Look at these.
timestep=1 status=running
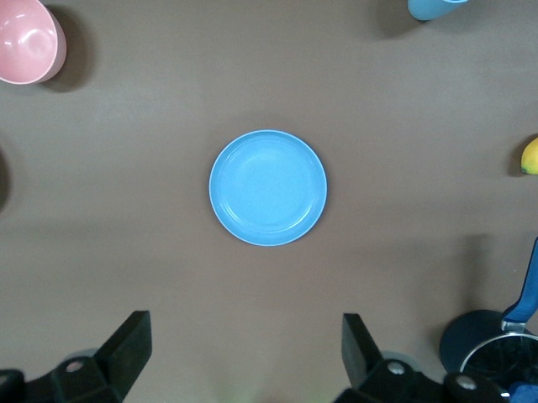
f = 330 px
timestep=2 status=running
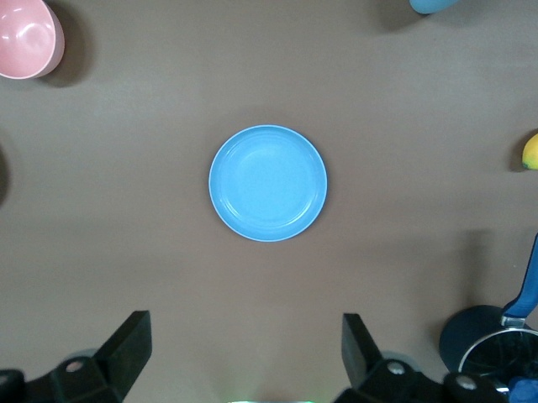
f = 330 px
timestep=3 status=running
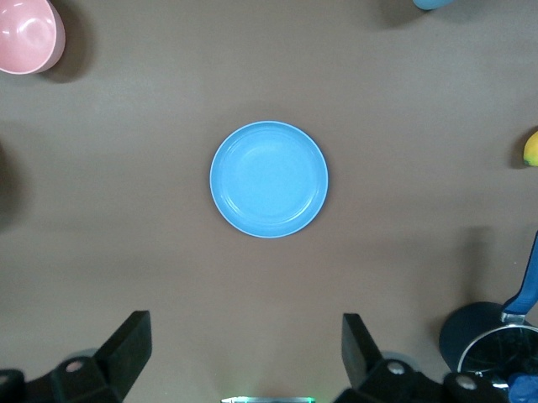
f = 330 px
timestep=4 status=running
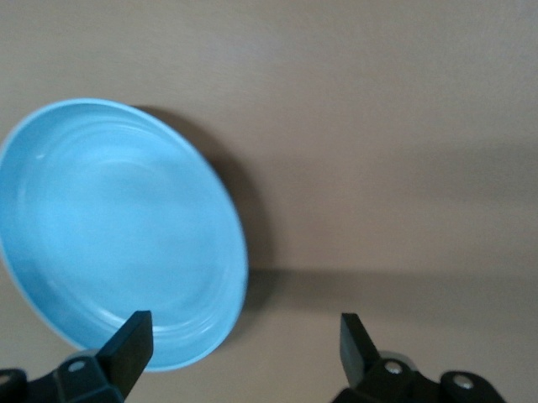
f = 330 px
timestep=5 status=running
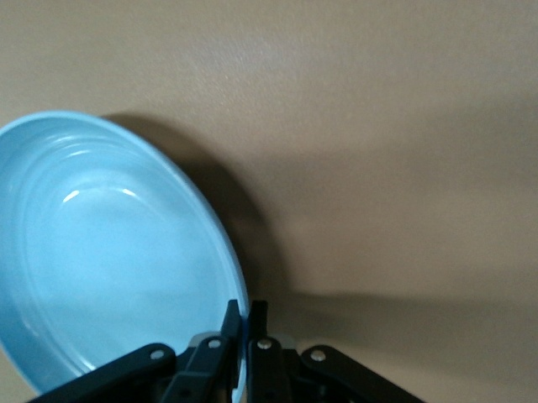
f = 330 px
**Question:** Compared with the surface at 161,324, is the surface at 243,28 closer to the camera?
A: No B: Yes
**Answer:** B: Yes

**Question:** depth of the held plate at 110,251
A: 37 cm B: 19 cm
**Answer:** B: 19 cm

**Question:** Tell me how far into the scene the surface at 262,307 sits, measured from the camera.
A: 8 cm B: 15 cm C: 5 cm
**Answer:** B: 15 cm

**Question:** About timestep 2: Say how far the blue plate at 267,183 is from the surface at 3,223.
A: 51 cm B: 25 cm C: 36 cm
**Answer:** A: 51 cm

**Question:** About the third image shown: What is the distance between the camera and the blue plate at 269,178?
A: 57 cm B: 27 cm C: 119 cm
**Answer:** A: 57 cm

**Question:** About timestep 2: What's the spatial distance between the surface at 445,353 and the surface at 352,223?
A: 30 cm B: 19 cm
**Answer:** A: 30 cm

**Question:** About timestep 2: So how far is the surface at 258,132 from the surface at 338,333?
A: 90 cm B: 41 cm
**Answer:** B: 41 cm

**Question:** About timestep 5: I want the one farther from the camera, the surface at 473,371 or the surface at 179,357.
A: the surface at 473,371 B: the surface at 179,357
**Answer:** A: the surface at 473,371

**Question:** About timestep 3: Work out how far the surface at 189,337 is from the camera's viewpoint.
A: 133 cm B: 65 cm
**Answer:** B: 65 cm

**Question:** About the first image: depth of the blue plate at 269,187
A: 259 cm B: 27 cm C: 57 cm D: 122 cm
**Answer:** C: 57 cm

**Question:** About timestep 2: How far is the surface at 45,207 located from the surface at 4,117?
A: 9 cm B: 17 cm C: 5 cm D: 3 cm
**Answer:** B: 17 cm

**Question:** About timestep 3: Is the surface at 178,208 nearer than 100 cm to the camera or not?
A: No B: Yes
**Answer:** B: Yes

